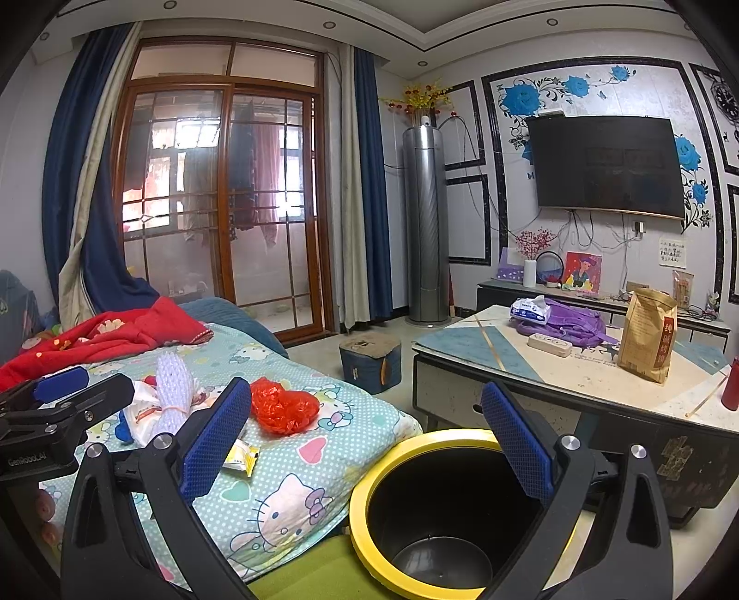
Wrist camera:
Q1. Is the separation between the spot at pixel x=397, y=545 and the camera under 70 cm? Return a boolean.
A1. true

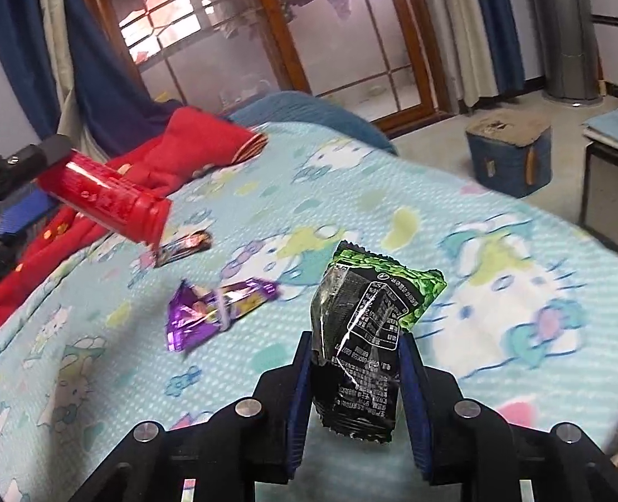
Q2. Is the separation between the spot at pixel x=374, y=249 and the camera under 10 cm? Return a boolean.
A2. false

